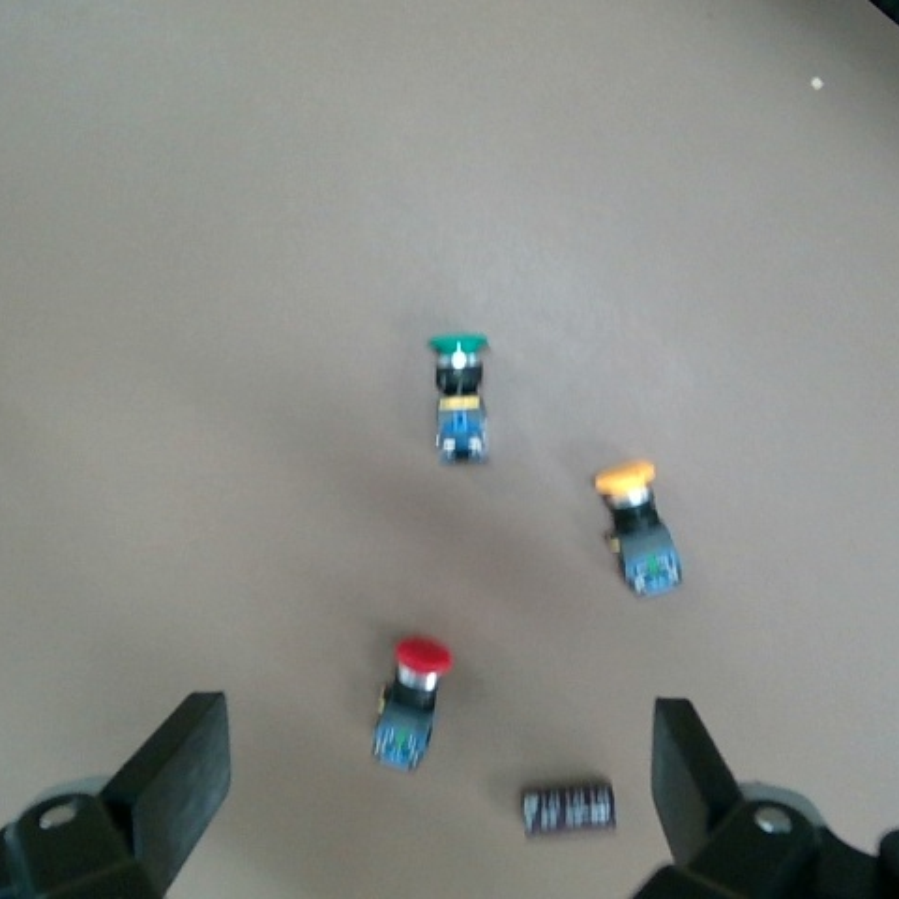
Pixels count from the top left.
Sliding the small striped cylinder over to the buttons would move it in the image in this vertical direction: up.
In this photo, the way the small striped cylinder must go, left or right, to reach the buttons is left.
